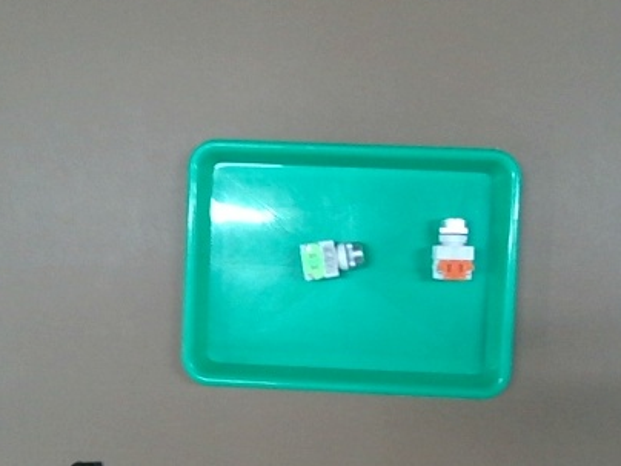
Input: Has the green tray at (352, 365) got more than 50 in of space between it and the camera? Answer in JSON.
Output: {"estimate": false}
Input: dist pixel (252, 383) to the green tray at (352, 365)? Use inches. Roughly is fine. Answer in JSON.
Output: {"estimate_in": 4}
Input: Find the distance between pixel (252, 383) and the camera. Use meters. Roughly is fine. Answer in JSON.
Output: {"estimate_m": 0.61}
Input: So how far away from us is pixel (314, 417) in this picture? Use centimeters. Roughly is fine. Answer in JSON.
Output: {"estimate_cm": 63}
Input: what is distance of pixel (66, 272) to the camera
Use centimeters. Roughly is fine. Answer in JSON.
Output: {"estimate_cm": 64}
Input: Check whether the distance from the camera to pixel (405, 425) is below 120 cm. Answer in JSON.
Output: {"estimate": true}
